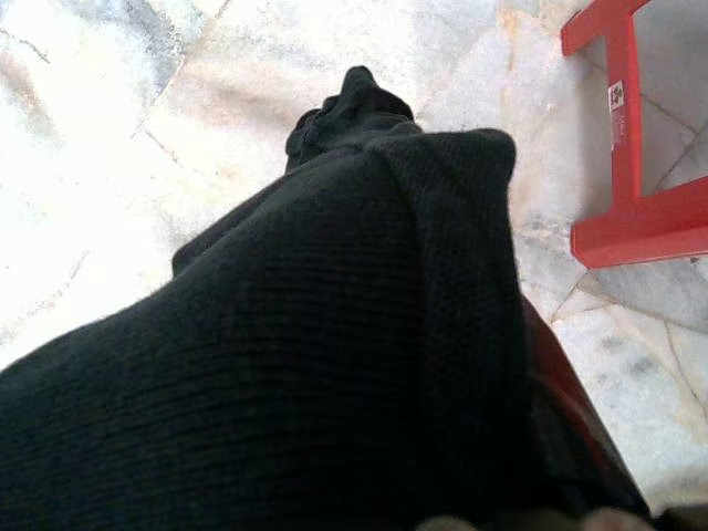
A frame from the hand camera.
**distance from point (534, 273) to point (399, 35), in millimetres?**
~381 mm

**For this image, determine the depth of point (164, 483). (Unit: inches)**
~2.6 in

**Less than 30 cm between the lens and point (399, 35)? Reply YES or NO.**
NO

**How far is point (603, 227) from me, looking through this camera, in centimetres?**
~55.0 cm

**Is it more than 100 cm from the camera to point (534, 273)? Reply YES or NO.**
NO

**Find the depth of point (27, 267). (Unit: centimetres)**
~66.8 cm

